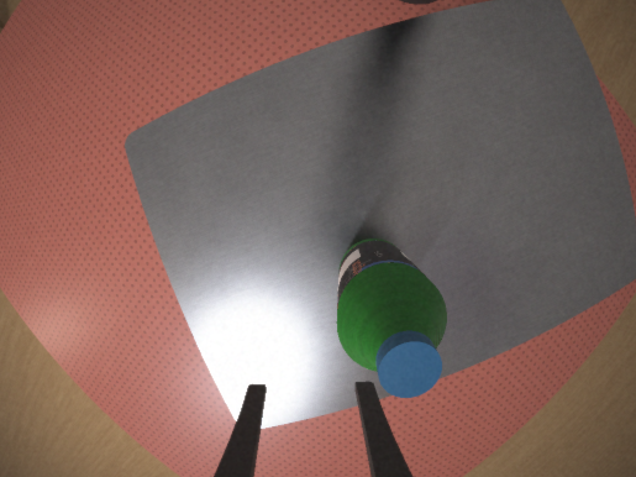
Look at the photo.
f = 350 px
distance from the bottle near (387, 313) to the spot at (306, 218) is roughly 18 centimeters
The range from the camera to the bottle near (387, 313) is 18 centimeters.
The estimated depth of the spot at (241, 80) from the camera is 33 centimeters.
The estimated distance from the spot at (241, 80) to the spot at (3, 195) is 40 centimeters.
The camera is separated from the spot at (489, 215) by 34 centimeters.
